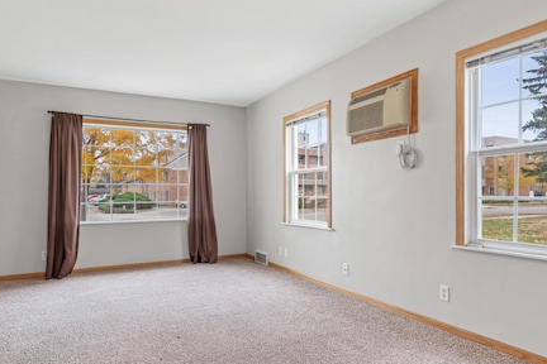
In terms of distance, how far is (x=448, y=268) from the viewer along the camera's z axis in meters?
2.94

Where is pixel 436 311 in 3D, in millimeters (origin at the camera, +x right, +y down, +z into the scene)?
(1260, 1011, 3031)

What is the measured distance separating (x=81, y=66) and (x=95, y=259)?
250 centimetres

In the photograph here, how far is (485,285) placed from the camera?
268 centimetres

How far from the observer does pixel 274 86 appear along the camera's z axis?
524 cm

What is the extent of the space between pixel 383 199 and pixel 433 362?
149 cm

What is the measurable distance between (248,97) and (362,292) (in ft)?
10.8

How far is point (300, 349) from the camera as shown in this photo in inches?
103

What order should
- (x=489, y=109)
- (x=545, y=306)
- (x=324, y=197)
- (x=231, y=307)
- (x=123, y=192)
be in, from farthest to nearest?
(x=123, y=192) → (x=324, y=197) → (x=231, y=307) → (x=489, y=109) → (x=545, y=306)

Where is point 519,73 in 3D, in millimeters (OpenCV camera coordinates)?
(1598, -699, 2613)

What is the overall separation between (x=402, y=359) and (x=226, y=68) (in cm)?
340

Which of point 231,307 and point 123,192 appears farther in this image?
point 123,192

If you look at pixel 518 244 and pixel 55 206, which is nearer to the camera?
pixel 518 244

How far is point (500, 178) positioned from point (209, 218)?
4.01 metres

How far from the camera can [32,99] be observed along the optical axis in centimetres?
488

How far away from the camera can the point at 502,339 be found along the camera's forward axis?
8.42 feet

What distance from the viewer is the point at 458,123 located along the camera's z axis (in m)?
2.87

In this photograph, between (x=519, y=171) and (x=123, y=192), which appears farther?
(x=123, y=192)

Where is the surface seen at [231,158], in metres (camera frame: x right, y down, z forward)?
(-0.67, -0.36, 6.14)

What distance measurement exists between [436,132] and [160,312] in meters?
2.76

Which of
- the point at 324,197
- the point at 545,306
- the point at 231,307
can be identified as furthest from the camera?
the point at 324,197

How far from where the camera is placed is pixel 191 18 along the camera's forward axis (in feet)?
10.5

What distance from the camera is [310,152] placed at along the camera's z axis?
4.80 m
